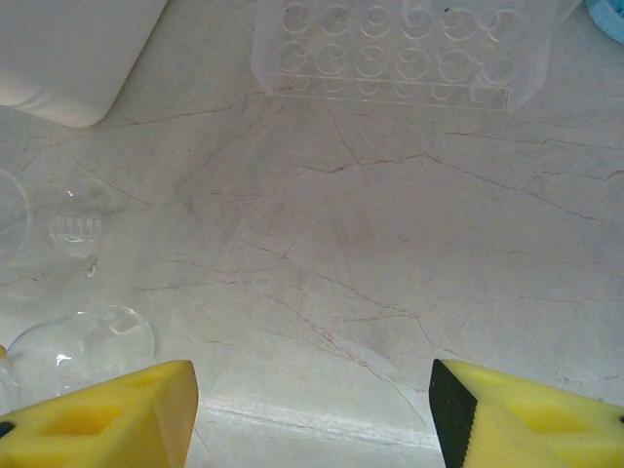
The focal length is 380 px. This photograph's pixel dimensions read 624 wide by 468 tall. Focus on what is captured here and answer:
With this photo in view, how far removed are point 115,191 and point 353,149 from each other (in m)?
0.143

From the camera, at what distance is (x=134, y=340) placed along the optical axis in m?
0.223

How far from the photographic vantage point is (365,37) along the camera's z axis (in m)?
0.182

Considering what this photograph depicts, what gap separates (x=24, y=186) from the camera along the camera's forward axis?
237 mm

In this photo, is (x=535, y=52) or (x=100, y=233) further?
(x=100, y=233)

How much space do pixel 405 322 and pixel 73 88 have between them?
0.208 m

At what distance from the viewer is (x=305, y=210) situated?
211 millimetres

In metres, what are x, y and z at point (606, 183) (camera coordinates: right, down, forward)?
(0.150, -0.026, 0.190)

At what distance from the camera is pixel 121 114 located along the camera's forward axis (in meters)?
0.229

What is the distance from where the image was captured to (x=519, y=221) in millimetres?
195

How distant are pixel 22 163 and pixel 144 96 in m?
0.090

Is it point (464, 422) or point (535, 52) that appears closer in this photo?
point (464, 422)

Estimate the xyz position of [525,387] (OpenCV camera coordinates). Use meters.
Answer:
(0.042, 0.029, 0.074)

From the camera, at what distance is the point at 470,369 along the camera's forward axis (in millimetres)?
82

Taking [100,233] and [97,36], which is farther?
[100,233]

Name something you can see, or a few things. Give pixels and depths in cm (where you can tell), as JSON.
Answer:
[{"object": "clear tube rack", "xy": [400, 50]}, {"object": "tiny cup", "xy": [77, 227], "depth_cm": 23.1}]

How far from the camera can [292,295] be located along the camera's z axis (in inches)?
8.31

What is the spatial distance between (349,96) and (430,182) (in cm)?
6.5
